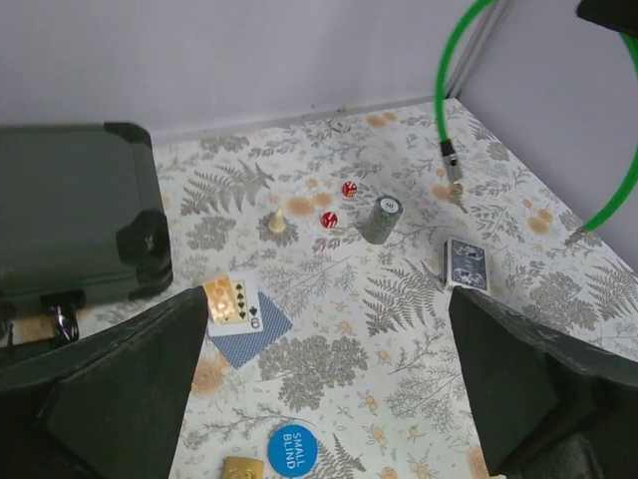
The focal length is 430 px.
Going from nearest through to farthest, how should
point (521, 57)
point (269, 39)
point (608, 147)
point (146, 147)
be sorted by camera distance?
1. point (146, 147)
2. point (269, 39)
3. point (608, 147)
4. point (521, 57)

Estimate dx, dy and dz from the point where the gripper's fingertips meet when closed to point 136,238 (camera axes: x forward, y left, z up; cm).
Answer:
(28.3, 18.5, 2.2)

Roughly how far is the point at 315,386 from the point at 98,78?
48.4 centimetres

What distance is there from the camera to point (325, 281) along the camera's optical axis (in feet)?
1.884

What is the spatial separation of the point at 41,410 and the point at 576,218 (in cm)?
89.8

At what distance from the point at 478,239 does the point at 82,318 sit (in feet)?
1.866

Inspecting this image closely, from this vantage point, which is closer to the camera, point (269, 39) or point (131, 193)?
point (131, 193)

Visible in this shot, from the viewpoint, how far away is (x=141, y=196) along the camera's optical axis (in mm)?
470

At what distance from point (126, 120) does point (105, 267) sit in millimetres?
304

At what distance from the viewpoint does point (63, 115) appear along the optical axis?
0.591 m

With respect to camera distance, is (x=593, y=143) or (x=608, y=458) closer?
(x=608, y=458)

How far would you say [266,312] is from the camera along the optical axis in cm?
52.7

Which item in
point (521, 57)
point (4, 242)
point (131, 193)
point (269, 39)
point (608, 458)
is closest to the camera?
point (608, 458)

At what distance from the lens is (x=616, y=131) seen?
28.24 inches

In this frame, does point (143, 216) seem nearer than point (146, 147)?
Yes

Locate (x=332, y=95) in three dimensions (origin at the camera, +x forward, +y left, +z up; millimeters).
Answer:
(812, -26, 272)

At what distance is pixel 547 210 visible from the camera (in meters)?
0.781

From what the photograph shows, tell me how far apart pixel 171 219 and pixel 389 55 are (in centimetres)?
51.0

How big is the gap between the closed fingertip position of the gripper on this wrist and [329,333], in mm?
390

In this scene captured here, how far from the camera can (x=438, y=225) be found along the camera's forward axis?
0.691m

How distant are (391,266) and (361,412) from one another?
0.709 ft

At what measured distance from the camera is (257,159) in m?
0.695

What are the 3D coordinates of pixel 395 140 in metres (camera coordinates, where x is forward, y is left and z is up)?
(0.810, -0.145, 0.188)

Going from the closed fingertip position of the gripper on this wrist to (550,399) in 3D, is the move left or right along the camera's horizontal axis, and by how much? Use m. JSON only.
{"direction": "right", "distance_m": 0.041}

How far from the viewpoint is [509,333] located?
9.9 cm

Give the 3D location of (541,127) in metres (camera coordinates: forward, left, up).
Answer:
(0.831, -0.442, 0.222)

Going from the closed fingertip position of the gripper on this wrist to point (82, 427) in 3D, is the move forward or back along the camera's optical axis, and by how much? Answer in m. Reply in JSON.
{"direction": "back", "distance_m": 0.072}
